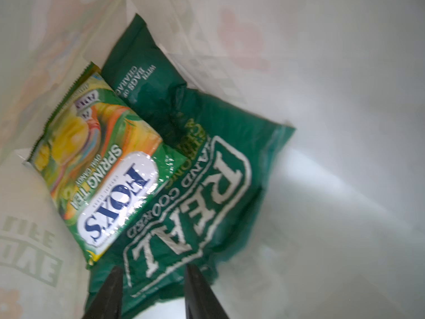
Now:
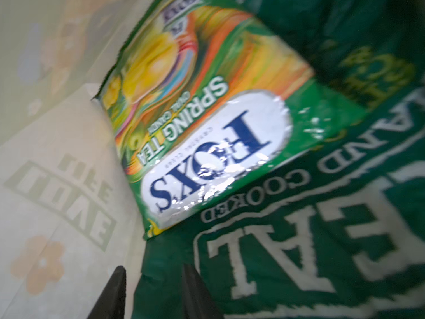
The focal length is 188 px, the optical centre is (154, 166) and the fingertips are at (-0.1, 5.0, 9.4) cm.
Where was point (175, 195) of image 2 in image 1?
[103, 225]
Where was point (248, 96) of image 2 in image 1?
[133, 155]
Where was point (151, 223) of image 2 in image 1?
[90, 253]
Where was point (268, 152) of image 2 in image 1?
[150, 185]
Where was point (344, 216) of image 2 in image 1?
[189, 208]
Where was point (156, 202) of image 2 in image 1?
[90, 235]
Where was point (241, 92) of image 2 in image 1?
[129, 153]
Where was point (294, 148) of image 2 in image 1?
[162, 180]
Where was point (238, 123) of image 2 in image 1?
[131, 171]
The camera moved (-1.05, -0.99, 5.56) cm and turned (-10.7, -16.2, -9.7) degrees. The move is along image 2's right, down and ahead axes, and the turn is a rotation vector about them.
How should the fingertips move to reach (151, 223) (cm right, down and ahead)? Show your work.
Same point in image 1: (90, 253)
Lens distortion: small, but non-square pixels can throw off triangulation
Depth ≈ 13.3 cm
Right of the camera ≈ -0.2 cm
Down from the camera ≈ 3.7 cm
Offset = (right, down, depth) - fingertips = (-0.2, 3.7, 13.3) - (-0.1, 5.0, 9.4) = (-0.1, -1.3, 3.9) cm
Between the fingers? no
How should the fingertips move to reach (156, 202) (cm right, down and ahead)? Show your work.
Same point in image 1: (90, 235)
Lens distortion: small, but non-square pixels can throw off triangulation
Depth ≈ 12.6 cm
Right of the camera = (x - centre x) × depth / focal length = (156 - 154) × 12.6 / 188 = 0.1 cm
Down from the camera = (y - centre y) × depth / focal length = (202 - 166) × 12.6 / 188 = 2.4 cm
Offset = (right, down, depth) - fingertips = (0.1, 2.4, 12.6) - (-0.1, 5.0, 9.4) = (0.2, -2.6, 3.2) cm
Between the fingers? no
